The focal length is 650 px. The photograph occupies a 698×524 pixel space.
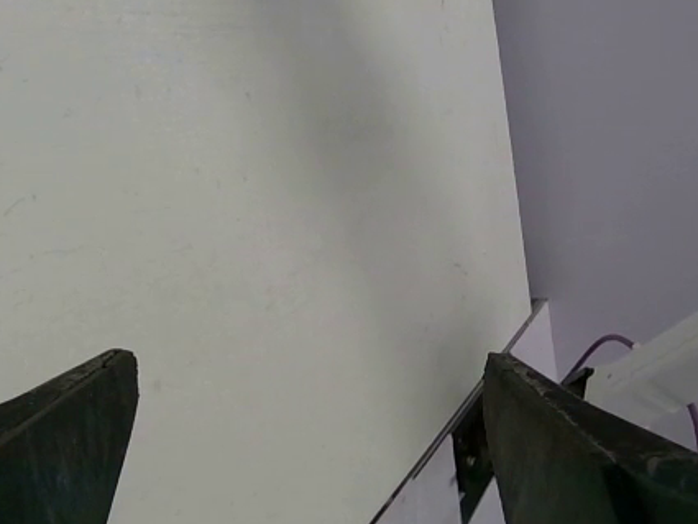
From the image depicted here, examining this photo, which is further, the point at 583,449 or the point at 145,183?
the point at 145,183

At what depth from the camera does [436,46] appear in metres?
0.66

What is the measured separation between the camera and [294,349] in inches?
17.25

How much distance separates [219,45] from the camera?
388 millimetres

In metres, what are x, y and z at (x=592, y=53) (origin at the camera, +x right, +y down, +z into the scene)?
(0.306, -0.262, 0.832)

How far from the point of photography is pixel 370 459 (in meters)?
0.52

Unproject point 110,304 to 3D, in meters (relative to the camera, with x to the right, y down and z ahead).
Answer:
(-0.117, 0.021, 0.311)

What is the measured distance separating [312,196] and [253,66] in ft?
0.32

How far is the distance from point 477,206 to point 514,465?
643 mm

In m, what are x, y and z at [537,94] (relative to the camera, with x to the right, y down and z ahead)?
(0.251, -0.223, 0.878)

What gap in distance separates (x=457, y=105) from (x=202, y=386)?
18.24 inches

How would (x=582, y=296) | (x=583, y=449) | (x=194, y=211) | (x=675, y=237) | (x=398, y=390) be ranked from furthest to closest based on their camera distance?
(x=582, y=296) → (x=675, y=237) → (x=398, y=390) → (x=194, y=211) → (x=583, y=449)

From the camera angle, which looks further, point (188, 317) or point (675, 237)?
point (675, 237)

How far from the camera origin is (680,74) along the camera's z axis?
794 millimetres

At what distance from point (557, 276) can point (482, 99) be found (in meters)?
0.31

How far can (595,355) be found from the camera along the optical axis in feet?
3.14

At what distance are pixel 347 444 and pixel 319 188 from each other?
0.640 feet

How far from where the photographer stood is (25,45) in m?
0.28

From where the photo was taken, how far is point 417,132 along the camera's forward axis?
0.62 meters

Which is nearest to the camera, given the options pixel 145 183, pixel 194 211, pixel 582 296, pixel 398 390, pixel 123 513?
pixel 123 513

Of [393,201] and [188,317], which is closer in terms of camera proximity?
[188,317]

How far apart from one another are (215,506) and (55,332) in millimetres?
148

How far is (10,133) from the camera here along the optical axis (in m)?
0.27
